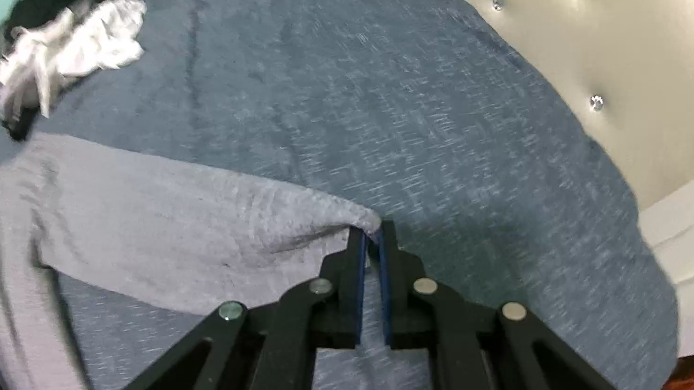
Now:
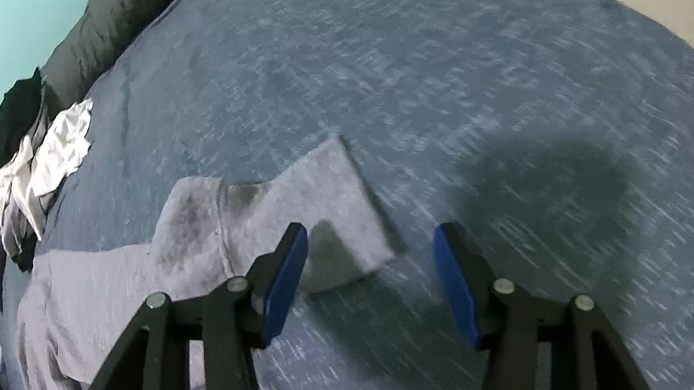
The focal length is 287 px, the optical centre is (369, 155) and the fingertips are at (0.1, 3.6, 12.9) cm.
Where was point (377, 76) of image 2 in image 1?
[442, 134]
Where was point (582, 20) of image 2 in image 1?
[569, 151]
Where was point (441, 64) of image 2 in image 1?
[481, 145]
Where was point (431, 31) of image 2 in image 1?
[481, 118]
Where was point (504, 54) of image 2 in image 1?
[517, 154]
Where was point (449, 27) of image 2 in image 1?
[493, 121]
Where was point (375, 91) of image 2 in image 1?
[439, 144]
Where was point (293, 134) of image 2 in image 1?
[381, 147]
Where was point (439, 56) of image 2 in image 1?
[481, 138]
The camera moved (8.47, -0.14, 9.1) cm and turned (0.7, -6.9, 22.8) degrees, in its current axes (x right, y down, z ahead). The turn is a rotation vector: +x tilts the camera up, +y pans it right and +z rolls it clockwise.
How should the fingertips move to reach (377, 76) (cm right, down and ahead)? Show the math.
Match in image 1: (442, 134)
Lens distortion: small
With the camera's turn undone = (442, 134) rotated by (-0.7, 6.9, -22.8) degrees = (465, 102)
Disparity in x = 465 − 377 = 88 px
Pixels from centre = 465 − 369 = 96 px
Depth = (focal length × move right − pixels from centre × move ahead) ÷ disparity = (287 × 8.47 − 96 × 9.1) ÷ 88 = (2430.89 − 873.6) ÷ 88 = 1557.29 ÷ 88 = 17.7 cm
Right of the camera = (x − centre x) × depth ÷ focal length = (377 − 369) × 17.7 ÷ 287 = 0.5 cm
Down from the camera = (y − centre y) × depth ÷ focal length = (76 − 155) × 17.7 ÷ 287 = -4.9 cm
From the fingertips = (right, down, depth) − fingertips = (0.5, -4.9, 17.7) − (0.1, 3.6, 12.9) = (0.4, -8.5, 4.8) cm
Would closing now pinch that exact spot? no
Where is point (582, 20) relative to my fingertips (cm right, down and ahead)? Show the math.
Match in image 1: (569, 151)
Lens distortion: too large to triangulate
Depth by eye ≈ 13.8 cm
Right of the camera ≈ 14.4 cm
Down from the camera ≈ -9.2 cm
From the fingertips = (right, down, depth) − fingertips = (14.4, -9.2, 13.8) − (0.1, 3.6, 12.9) = (14.3, -12.8, 0.9) cm
Would closing now pinch that exact spot? no
